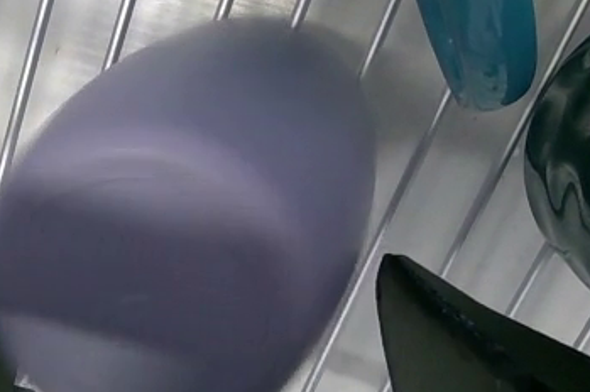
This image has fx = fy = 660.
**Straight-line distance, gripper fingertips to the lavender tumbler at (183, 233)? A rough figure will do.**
Around 2 in to the lavender tumbler at (183, 233).

